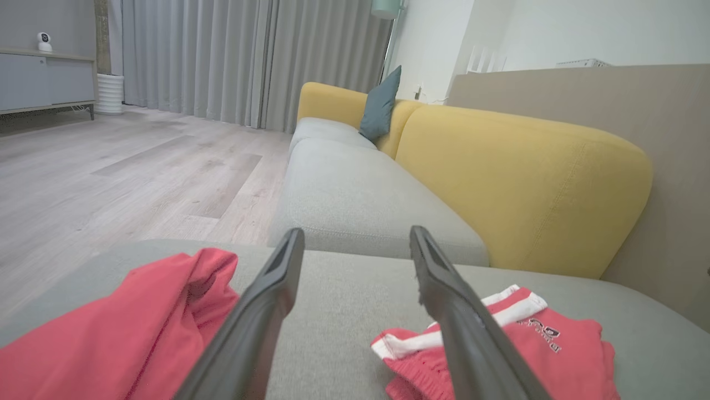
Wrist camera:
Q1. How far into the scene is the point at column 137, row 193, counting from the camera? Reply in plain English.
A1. The point at column 137, row 193 appears at a camera distance of 124.7 cm.

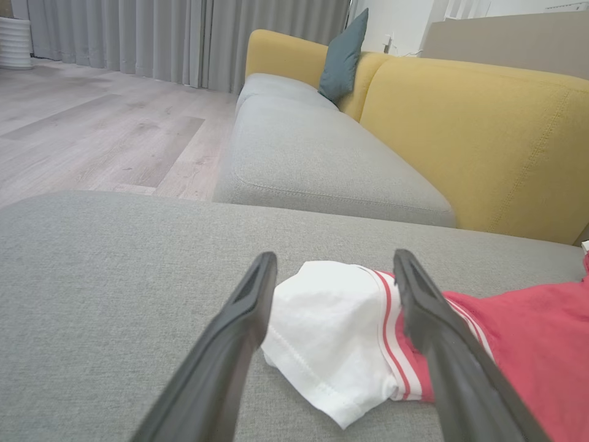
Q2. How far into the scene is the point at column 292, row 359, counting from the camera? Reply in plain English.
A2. The point at column 292, row 359 appears at a camera distance of 19.7 cm.

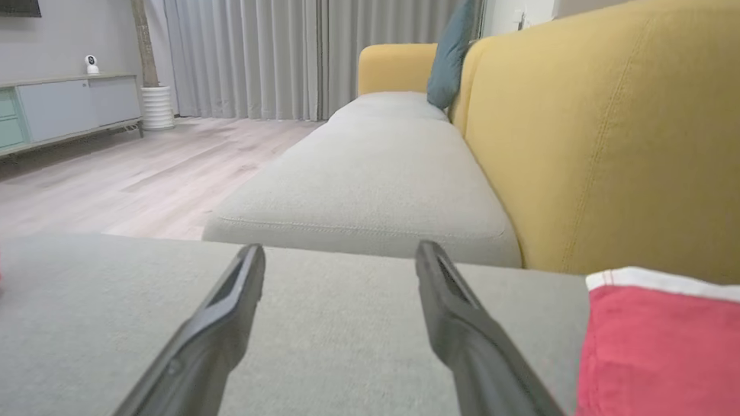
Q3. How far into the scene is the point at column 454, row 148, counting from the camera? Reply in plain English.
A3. The point at column 454, row 148 appears at a camera distance of 109.5 cm.

